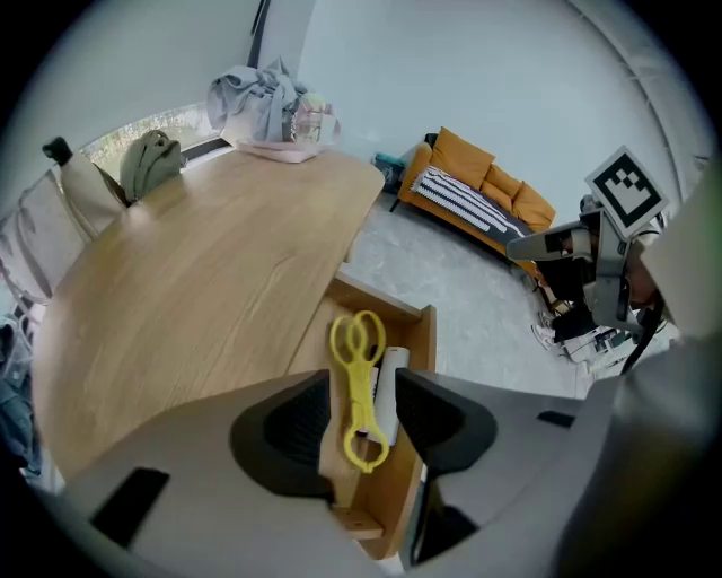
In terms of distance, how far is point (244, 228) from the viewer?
0.686 feet

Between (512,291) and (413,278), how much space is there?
3.333 ft

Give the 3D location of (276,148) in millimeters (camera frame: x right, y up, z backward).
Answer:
(-264, 443, -419)

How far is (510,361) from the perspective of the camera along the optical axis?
74.0 centimetres

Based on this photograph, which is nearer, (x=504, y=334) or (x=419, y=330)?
(x=419, y=330)

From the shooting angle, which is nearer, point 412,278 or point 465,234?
point 412,278

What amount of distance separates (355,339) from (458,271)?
1.042 meters

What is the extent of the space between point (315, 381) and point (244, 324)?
11.0 cm

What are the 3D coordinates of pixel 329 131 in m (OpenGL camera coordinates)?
(-0.100, 0.516, -0.440)

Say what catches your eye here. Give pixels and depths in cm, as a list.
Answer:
- scissors (359, 379): 23.8 cm

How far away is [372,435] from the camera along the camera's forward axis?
0.198 meters

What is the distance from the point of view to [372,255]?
0.917m

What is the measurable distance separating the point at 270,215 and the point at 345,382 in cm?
28.6

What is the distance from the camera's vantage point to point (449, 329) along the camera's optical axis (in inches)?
30.08

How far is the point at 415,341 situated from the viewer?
27.4 centimetres

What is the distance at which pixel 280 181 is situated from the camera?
1.006 feet

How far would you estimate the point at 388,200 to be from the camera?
1410 millimetres

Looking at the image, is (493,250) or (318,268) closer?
(318,268)
